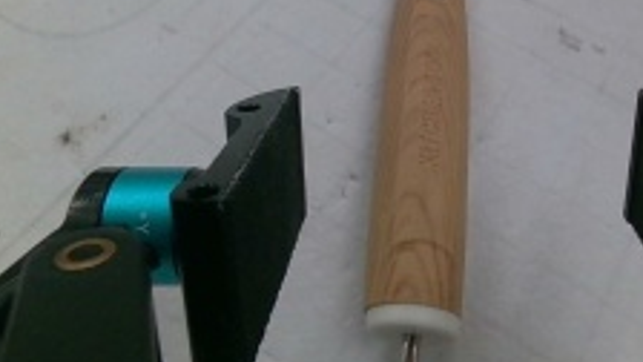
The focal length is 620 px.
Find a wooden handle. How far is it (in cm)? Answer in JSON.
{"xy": [417, 219], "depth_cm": 13.4}
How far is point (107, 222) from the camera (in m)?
0.07
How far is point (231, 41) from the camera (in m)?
0.18
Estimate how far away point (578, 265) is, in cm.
15.2
